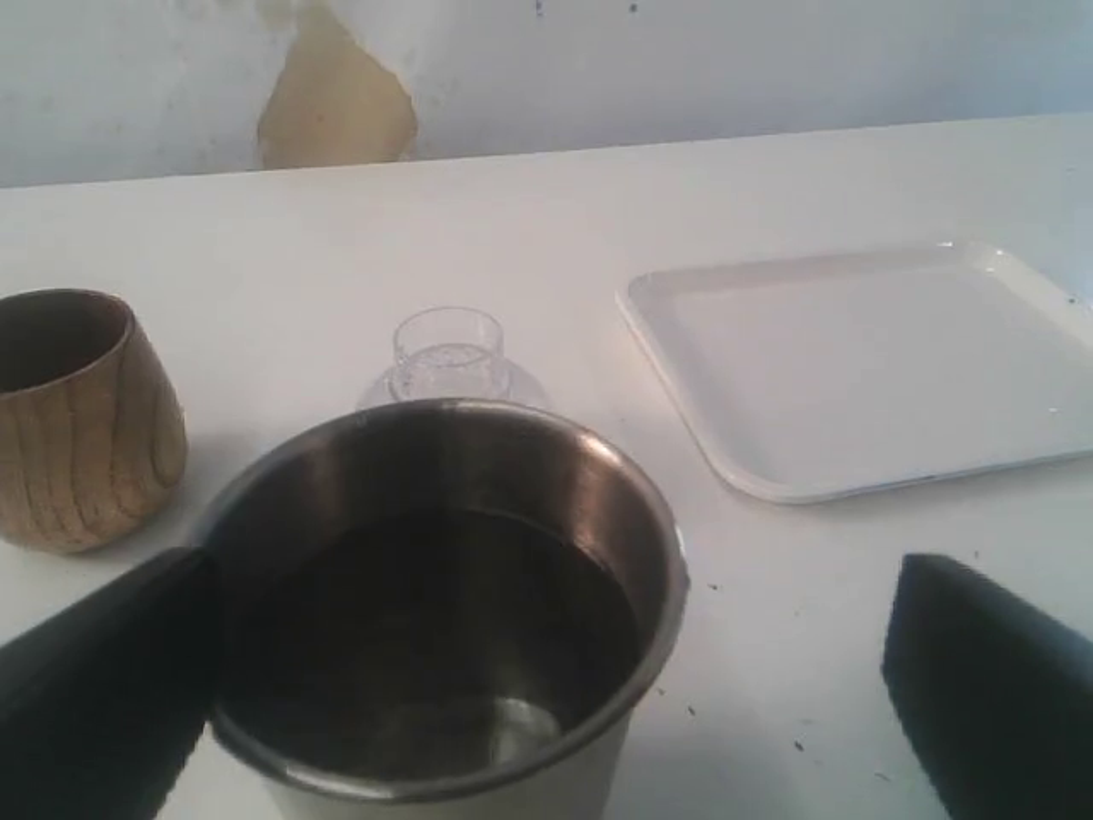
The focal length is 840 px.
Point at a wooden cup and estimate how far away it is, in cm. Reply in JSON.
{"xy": [77, 419], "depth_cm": 27.4}
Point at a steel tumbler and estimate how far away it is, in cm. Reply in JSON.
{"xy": [446, 617], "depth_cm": 19.4}
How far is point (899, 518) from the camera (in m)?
0.33
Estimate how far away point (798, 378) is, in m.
0.40
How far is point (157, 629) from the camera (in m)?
0.10
